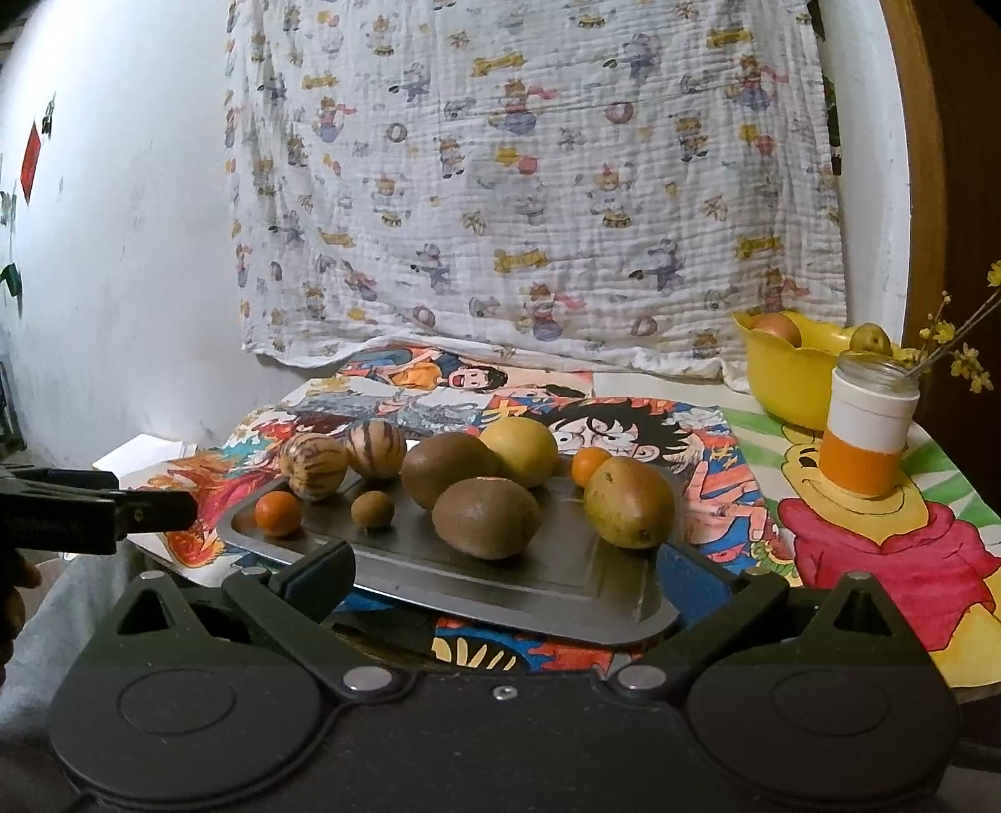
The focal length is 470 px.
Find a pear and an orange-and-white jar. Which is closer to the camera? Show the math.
Pear: at (629, 510), depth ≈ 25.3 cm
Orange-and-white jar: at (870, 432), depth ≈ 28.6 cm
Compare the depths: 25.3 < 28.6
Answer: pear
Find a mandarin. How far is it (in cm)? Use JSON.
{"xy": [277, 513], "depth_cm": 28.6}
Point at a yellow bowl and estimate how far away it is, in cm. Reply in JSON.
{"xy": [795, 382], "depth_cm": 39.8}
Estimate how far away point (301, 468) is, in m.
0.321
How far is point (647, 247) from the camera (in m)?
0.537
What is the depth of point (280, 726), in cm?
4.3
